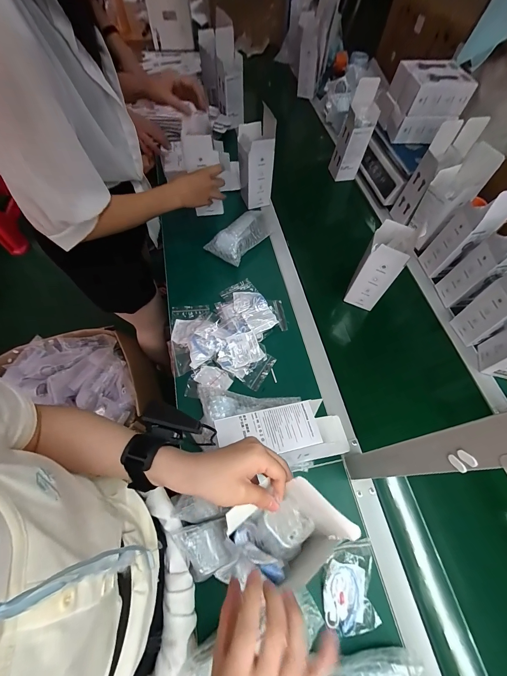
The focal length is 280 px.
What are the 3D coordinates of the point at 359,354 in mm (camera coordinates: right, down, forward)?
(437, 67, 1179)

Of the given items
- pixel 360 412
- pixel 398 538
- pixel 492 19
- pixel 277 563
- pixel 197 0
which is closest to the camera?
pixel 277 563

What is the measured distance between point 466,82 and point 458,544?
125.6 cm

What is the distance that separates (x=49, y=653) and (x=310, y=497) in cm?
20.2

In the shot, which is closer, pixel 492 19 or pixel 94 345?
pixel 492 19

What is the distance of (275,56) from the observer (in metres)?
1.315

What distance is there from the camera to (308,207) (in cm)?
109.6

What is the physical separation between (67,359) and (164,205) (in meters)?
0.718

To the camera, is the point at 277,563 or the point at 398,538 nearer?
the point at 277,563

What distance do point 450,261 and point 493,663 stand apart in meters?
0.934

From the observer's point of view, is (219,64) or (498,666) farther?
(219,64)

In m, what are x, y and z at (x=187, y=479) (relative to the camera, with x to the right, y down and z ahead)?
(-0.064, 0.136, 0.274)

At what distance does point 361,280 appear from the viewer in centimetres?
64.1

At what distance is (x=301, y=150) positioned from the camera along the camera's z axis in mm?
1314

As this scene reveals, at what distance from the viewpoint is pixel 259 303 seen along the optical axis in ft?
2.246

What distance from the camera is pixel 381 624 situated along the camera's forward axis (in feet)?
1.404

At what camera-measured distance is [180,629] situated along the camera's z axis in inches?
14.70

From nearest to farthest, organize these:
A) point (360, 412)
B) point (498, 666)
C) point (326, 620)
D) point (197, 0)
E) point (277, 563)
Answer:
point (277, 563) → point (326, 620) → point (498, 666) → point (360, 412) → point (197, 0)

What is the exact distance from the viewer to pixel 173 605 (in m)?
0.383

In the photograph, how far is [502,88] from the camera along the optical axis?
77.7 cm

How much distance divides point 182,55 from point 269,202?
1.053m

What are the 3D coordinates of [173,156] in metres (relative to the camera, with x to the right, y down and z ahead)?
(-0.233, -0.528, 0.831)

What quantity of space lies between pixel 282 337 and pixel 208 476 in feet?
1.398
